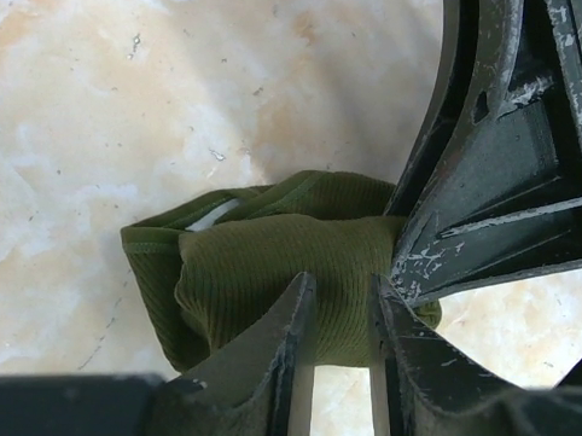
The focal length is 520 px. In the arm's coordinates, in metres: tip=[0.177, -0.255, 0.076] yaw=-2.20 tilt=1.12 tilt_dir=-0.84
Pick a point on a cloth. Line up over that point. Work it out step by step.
Cloth: at (298, 226)
Where the gripper would land: (323, 292)
Gap right in the picture ≈ -0.006 m
Gap up in the picture ≈ 0.022 m
Picture right, in the arm's axes = (cos(yaw), sin(yaw)) = (cos(-2.20), sin(-2.20)) = (-0.589, -0.808)
Picture up, in the arm's axes = (-sin(yaw), cos(yaw)) = (0.808, -0.589)
Move = gap right × picture right + gap up × picture up = -0.006 × (-0.589, -0.808) + 0.022 × (0.808, -0.589) = (0.021, -0.008) m
Goal = tip + move = (0.177, -0.255) + (0.021, -0.008) = (0.198, -0.263) m
Distance to move = √(0.021² + (-0.008)²) = 0.022 m
Lined up to begin with (within 0.02 m)? 0.022 ≥ 0.02, so no
